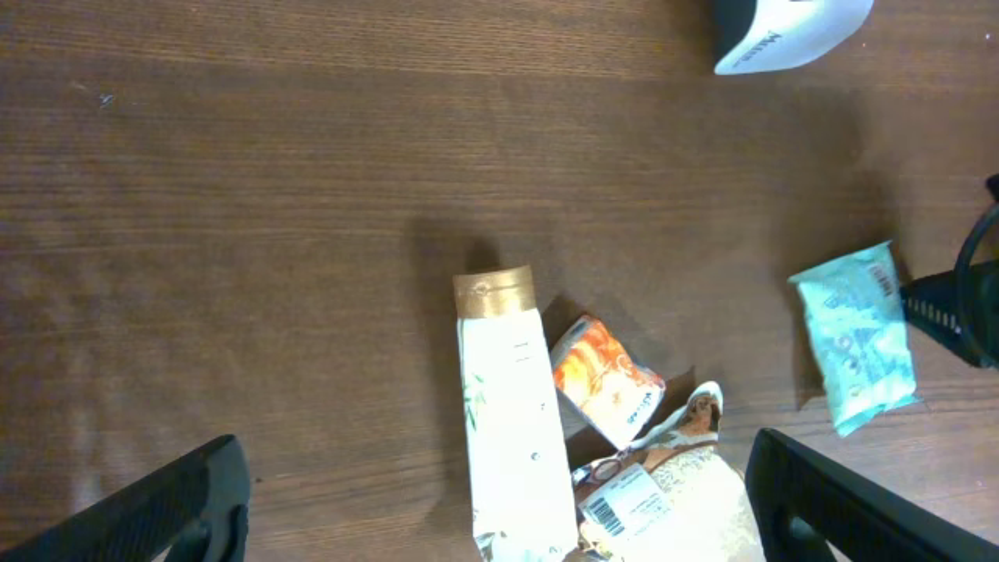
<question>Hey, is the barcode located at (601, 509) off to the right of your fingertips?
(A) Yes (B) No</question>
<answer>(A) Yes</answer>
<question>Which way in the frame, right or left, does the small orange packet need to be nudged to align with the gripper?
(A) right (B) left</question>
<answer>(B) left</answer>
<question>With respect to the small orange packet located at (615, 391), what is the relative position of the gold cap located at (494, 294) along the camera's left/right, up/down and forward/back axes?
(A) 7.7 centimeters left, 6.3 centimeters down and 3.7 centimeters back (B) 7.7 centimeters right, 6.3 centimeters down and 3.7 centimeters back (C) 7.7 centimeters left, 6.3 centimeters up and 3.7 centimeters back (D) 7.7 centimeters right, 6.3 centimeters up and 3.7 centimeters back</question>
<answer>(C) 7.7 centimeters left, 6.3 centimeters up and 3.7 centimeters back</answer>
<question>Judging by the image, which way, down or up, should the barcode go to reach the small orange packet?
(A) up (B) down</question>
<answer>(A) up</answer>
